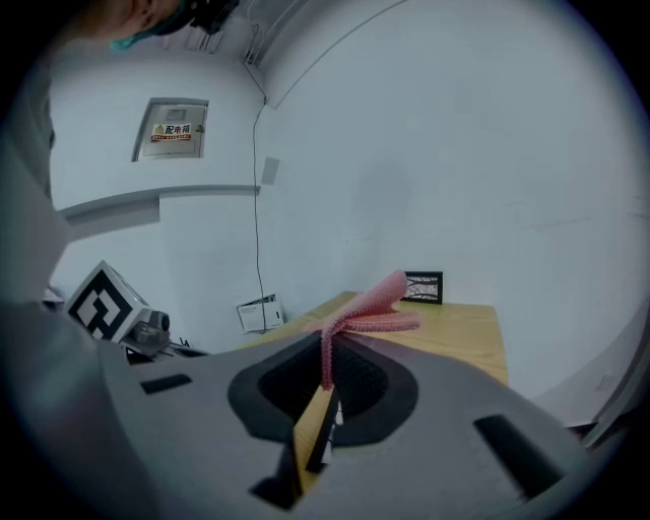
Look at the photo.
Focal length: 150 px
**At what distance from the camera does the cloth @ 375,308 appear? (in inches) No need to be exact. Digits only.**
4

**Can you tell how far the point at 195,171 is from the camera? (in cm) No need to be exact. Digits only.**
71

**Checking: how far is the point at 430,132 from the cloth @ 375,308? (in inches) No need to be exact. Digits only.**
22

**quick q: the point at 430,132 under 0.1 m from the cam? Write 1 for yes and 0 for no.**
0

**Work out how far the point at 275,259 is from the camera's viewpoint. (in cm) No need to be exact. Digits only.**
112

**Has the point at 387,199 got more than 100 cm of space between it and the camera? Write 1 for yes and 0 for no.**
0

